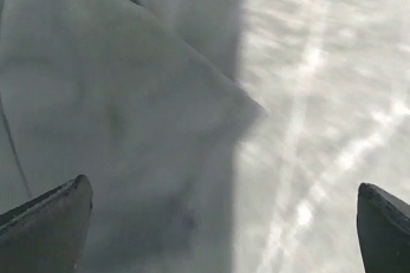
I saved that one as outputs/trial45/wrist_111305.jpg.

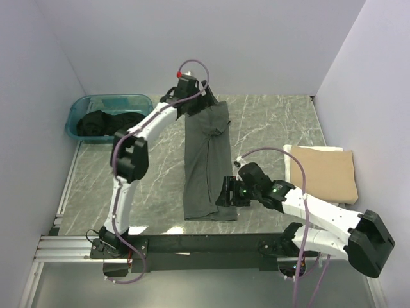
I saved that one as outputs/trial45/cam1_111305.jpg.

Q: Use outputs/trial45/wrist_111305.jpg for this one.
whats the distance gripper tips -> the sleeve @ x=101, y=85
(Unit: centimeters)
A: 13.0 centimetres
